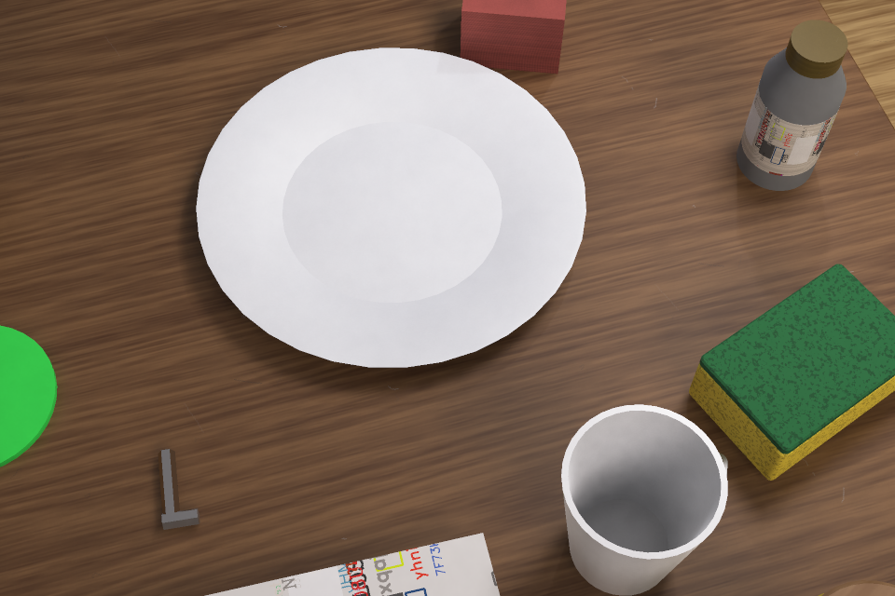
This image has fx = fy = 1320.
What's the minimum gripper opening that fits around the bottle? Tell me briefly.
I'd say 1.8 inches.
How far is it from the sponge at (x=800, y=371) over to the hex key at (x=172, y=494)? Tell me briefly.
~12.8 inches
